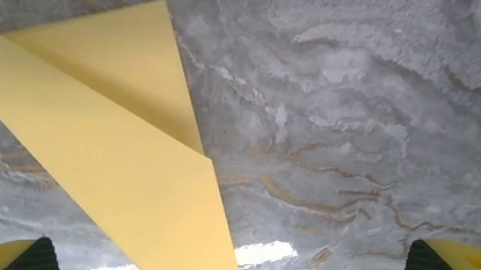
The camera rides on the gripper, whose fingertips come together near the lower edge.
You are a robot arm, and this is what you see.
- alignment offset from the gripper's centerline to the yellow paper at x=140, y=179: Left: 0.034 meters; down: 0.031 meters.
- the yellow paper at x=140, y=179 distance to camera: 0.171 meters.
